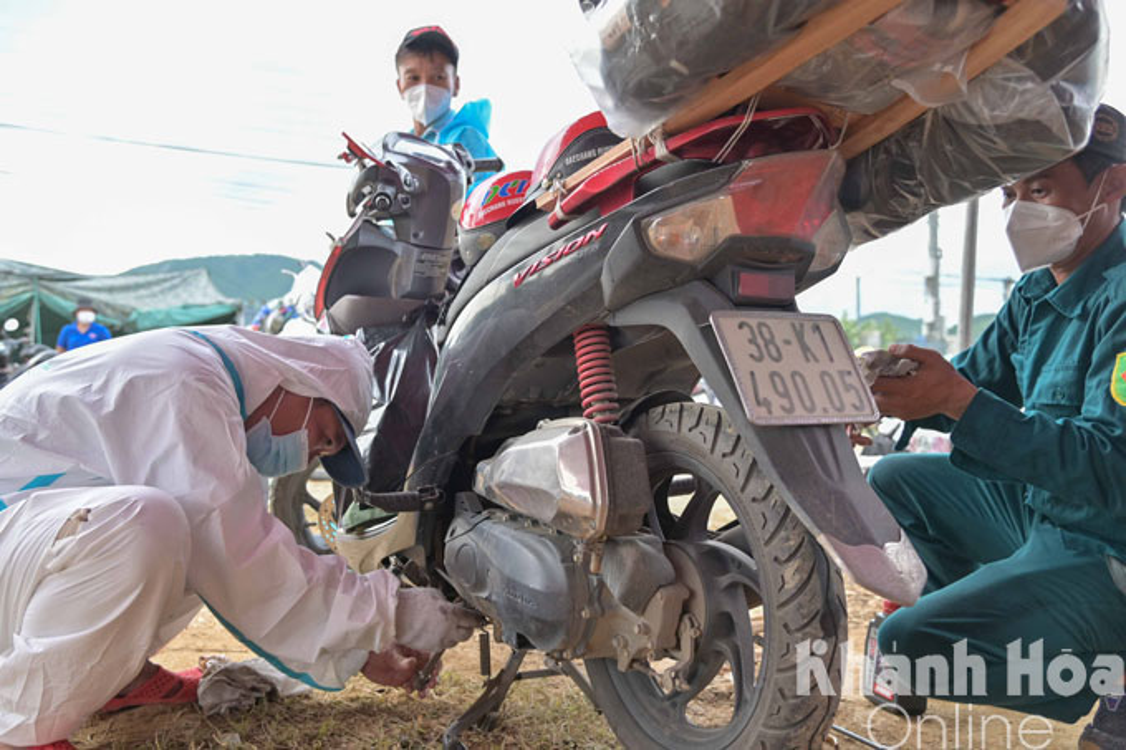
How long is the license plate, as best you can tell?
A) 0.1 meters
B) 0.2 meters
B
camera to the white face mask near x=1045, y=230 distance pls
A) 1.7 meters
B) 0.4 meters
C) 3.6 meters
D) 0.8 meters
A
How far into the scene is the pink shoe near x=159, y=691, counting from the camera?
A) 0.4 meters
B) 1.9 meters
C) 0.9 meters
B
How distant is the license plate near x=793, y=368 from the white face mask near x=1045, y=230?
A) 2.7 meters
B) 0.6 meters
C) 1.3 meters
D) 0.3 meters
B
